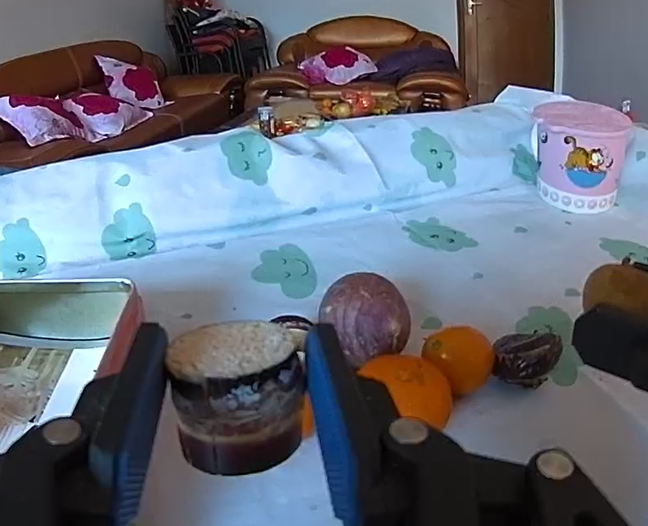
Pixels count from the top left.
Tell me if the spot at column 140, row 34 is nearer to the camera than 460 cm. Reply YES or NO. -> YES.
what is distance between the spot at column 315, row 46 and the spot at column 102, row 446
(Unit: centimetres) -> ~389.2 cm.
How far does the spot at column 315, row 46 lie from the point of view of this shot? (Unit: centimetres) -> ~358.0 cm.
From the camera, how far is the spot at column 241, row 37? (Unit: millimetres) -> ~3596 mm.
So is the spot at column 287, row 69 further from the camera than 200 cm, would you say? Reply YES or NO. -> YES.
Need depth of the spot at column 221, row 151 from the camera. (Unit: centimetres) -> ~41.5 cm.
